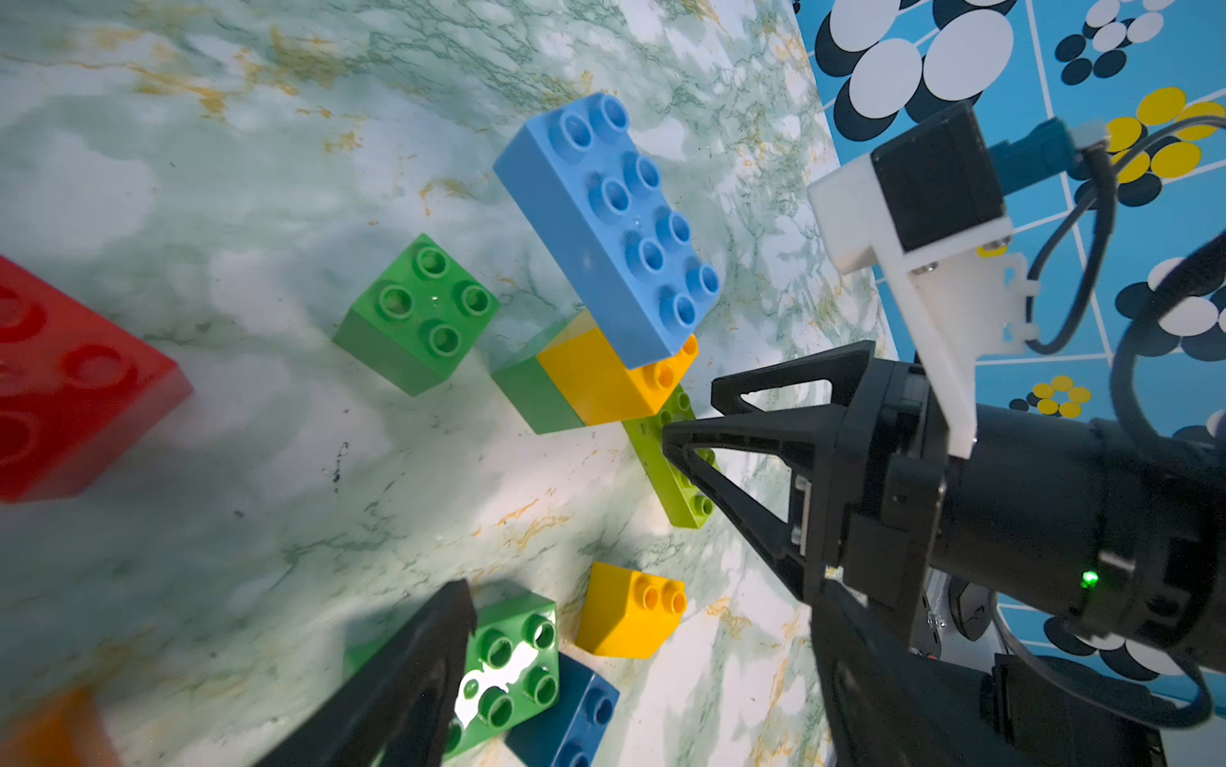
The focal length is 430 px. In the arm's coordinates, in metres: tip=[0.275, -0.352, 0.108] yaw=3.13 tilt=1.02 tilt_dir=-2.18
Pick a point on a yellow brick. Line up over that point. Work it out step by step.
Yellow brick: pixel (596, 387)
Where the gripper would land: (466, 566)
Error right in the image: about 0.011 m
Error up in the image: about 0.054 m
Image right, in the arm's axes = (cos(yaw), sin(yaw)) = (cos(3.13), sin(3.13)) = (-1.000, 0.012)
Image up, in the arm's axes = (-sin(yaw), cos(yaw)) = (-0.012, -1.000)
Move = error right * image right + error up * image up = 0.011 * (-1.000, 0.012) + 0.054 * (-0.012, -1.000) = (-0.012, -0.054) m
New position = tip + move = (0.275, -0.352) + (-0.012, -0.054) = (0.263, -0.406) m
Length of the move = sqrt((-0.012)^2 + (-0.054)^2) = 0.055 m
Lined up before moving (within 0.02 m)? 0.055 >= 0.02, so no
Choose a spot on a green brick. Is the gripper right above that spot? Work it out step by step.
Green brick: pixel (532, 400)
Where the gripper would land: (466, 566)
Error right in the image: about 0.011 m
Error up in the image: about 0.057 m
Image right, in the arm's axes = (cos(yaw), sin(yaw)) = (cos(3.13), sin(3.13)) = (-1.000, 0.012)
Image up, in the arm's axes = (-sin(yaw), cos(yaw)) = (-0.012, -1.000)
Move = error right * image right + error up * image up = 0.011 * (-1.000, 0.012) + 0.057 * (-0.012, -1.000) = (-0.012, -0.057) m
New position = tip + move = (0.275, -0.352) + (-0.012, -0.057) = (0.263, -0.409) m
Length of the move = sqrt((-0.012)^2 + (-0.057)^2) = 0.058 m
Lined up (within 0.02 m)? 0.058 >= 0.02, so no
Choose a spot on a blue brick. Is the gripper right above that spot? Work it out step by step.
Blue brick: pixel (609, 217)
Where the gripper would land: (466, 566)
Error right in the image: about -0.016 m (as if seen from straight overhead; perspective puts the point's pixel right of the landing spot)
Error up in the image: about 0.081 m
Image right, in the arm's axes = (cos(yaw), sin(yaw)) = (cos(3.13), sin(3.13)) = (-1.000, 0.012)
Image up, in the arm's axes = (-sin(yaw), cos(yaw)) = (-0.012, -1.000)
Move = error right * image right + error up * image up = -0.016 * (-1.000, 0.012) + 0.081 * (-0.012, -1.000) = (0.015, -0.081) m
New position = tip + move = (0.275, -0.352) + (0.015, -0.081) = (0.290, -0.433) m
Length of the move = sqrt(0.015^2 + (-0.081)^2) = 0.082 m
Lined up (within 0.02 m)? 0.082 >= 0.02, so no
